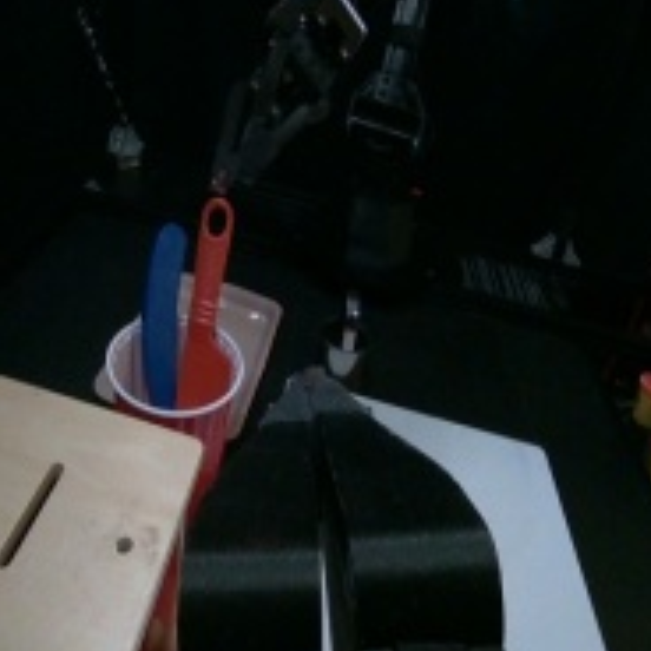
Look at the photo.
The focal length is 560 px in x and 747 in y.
How far into the scene is the spot at (30, 560), counting from the camera? Roughly is fine. Tell me briefly.
About 262 mm.

Find the real distance, not the image one, between the spot at (380, 267) and the spot at (426, 649). Roughly is fine. Tell me briefly.
Roughly 690 mm in a straight line.

The spot at (359, 245) or the spot at (79, 500): which one is nearer the camera? Tell me briefly.
The spot at (79, 500) is closer to the camera.

distance from camera to the spot at (440, 224)? Roughly is fine. Tell me briefly.
Close to 938 mm.

Which one is more distant from the lens: the spot at (380, 267) or the spot at (426, 649)? Tell me briefly.
That's the spot at (380, 267).

What's the camera's distance to the spot at (196, 638)? Roughly is fine. Tell me briefly.
About 70 mm from the camera.

